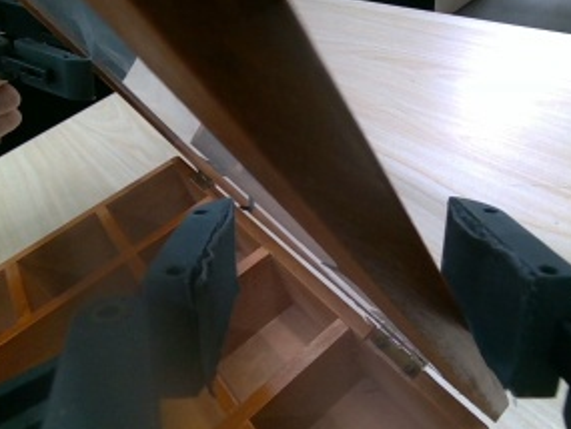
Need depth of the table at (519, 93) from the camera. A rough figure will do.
About 0.35m.
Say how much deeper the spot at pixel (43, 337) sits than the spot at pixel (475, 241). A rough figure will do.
About 0.17m.
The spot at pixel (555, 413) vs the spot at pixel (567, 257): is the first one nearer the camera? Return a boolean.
True
